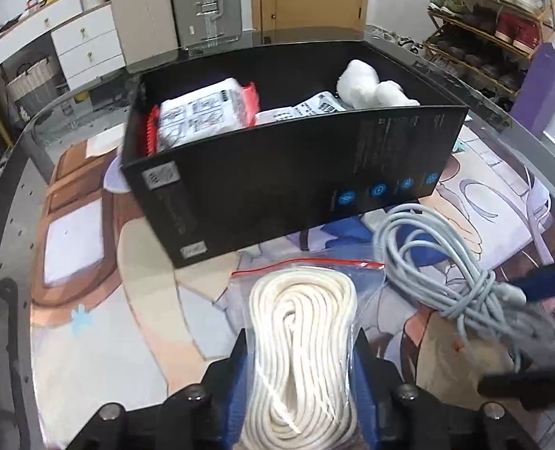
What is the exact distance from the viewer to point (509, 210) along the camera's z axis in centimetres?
17.8

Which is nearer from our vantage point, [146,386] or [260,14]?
[146,386]

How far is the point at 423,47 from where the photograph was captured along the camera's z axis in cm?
140.7

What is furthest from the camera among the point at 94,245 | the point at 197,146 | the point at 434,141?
the point at 94,245

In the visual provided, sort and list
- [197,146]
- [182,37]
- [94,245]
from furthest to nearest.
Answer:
1. [182,37]
2. [94,245]
3. [197,146]

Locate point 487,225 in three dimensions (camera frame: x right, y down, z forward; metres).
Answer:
(0.147, -0.004, 0.169)

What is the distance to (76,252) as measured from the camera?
6.61 inches

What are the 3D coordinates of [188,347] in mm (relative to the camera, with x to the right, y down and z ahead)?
(-44, 58, 128)

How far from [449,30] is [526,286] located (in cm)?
181.2

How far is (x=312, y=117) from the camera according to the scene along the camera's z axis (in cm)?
11.2

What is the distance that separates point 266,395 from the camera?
92mm

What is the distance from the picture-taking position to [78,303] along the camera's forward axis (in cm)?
14.4

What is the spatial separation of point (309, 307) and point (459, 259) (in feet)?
0.260

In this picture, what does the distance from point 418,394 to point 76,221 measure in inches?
9.24

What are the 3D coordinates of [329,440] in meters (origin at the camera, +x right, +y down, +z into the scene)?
(0.017, 0.073, 0.079)

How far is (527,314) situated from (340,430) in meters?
0.112

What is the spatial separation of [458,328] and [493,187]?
0.477 ft

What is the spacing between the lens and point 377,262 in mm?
146

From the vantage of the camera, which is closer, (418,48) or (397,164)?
(397,164)

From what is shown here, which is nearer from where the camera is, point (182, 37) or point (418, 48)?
point (182, 37)

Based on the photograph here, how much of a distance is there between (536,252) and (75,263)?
32.7 cm

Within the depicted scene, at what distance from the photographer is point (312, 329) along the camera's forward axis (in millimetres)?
107

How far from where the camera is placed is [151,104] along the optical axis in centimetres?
18.1
